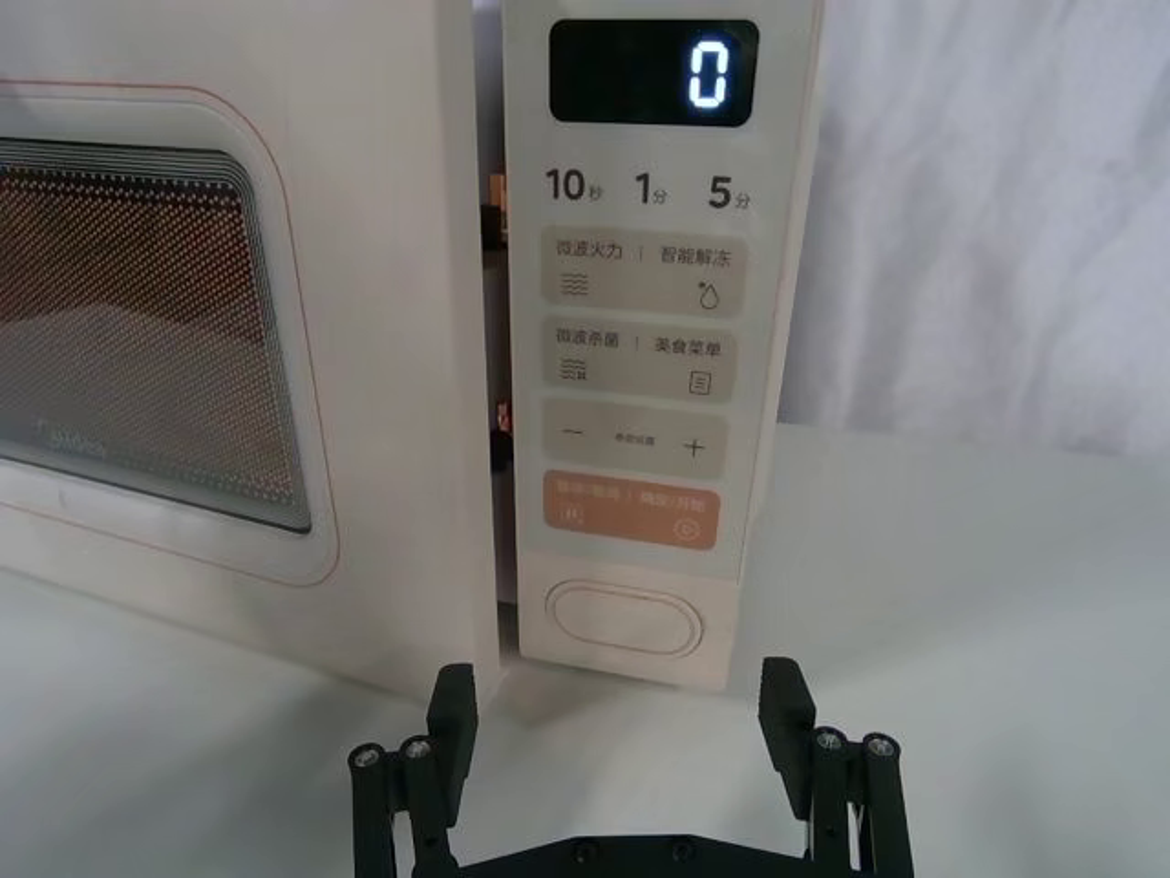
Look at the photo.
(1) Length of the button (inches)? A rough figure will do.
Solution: ~2 inches
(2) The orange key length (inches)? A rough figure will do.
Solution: ~2 inches
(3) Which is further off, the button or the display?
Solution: The button
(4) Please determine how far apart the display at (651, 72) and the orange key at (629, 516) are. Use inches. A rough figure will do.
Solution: ~5 inches
